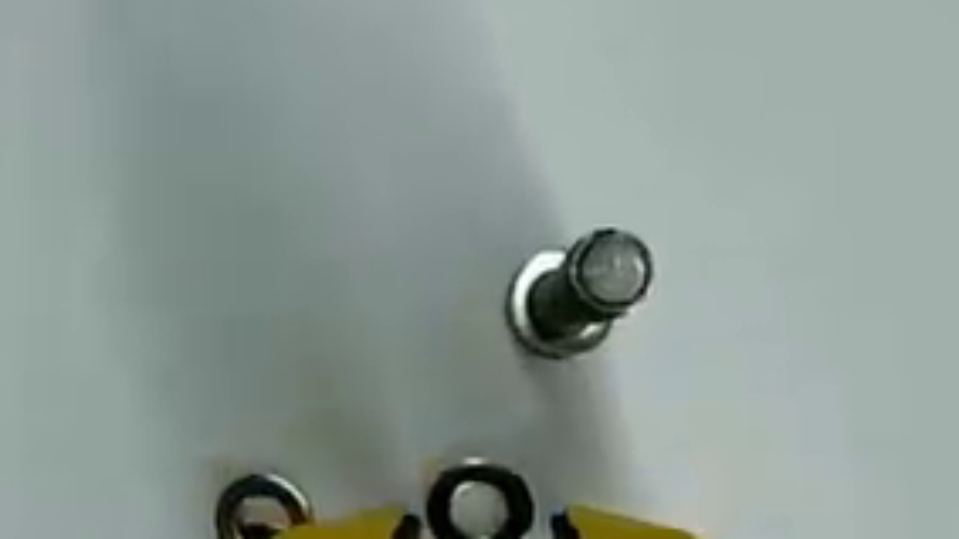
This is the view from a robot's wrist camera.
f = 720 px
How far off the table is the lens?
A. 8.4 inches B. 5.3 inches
B
